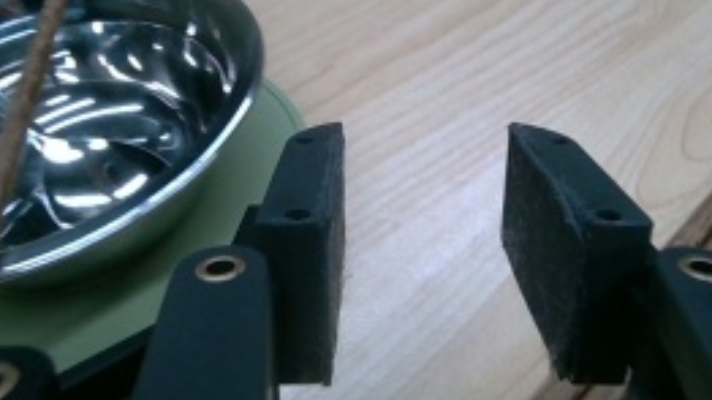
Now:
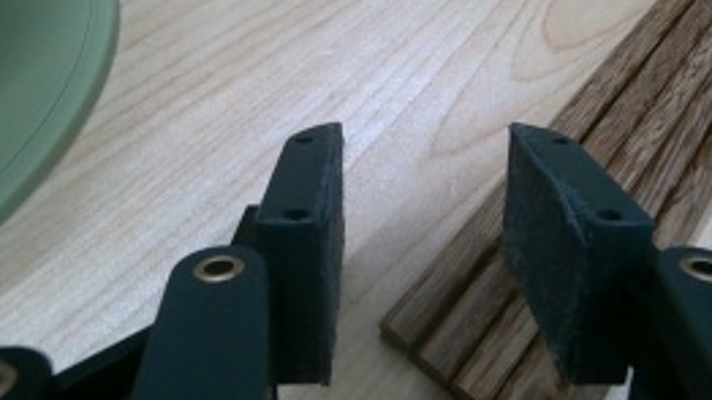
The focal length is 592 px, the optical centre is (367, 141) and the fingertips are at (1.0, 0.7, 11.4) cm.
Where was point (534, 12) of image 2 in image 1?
[628, 177]
